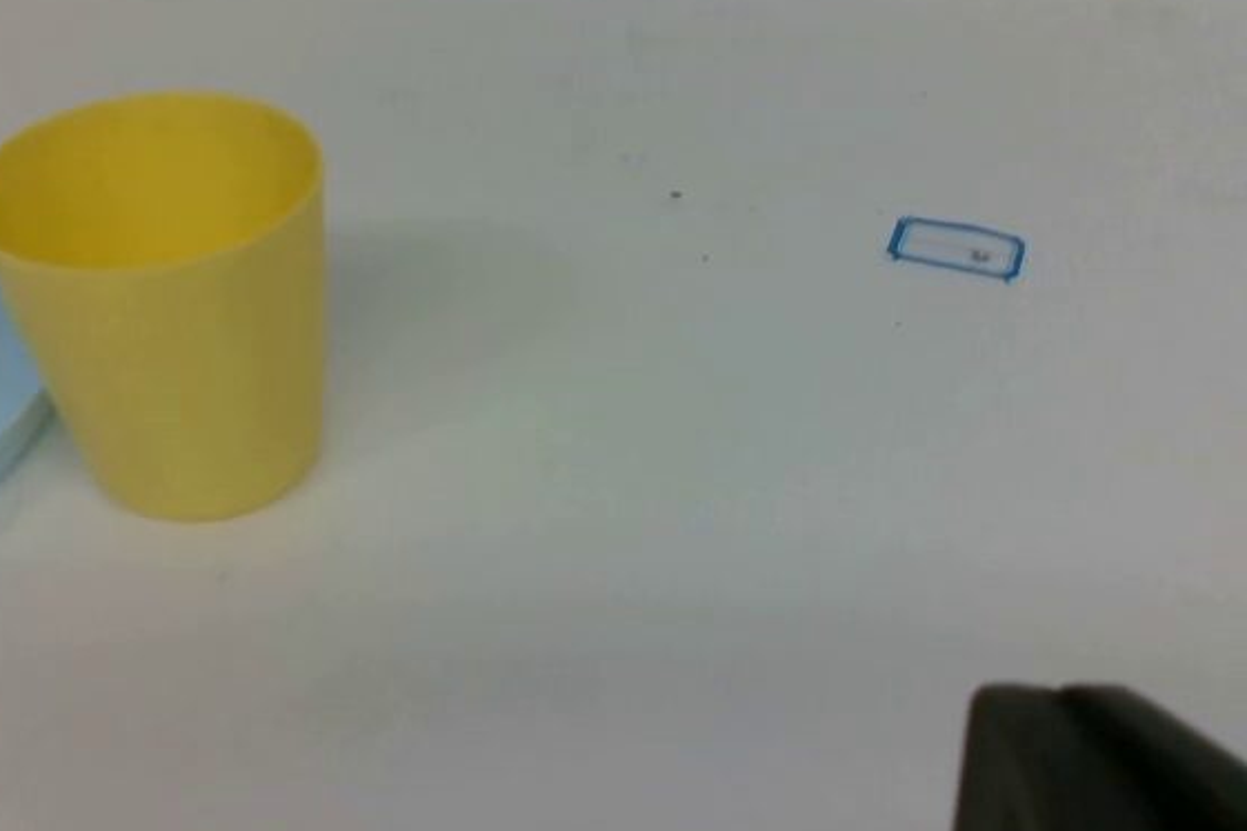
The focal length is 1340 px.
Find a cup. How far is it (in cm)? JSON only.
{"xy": [158, 305], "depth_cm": 26.9}
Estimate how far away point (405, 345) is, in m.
0.363
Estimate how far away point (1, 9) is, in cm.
53.3
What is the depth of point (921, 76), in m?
0.461
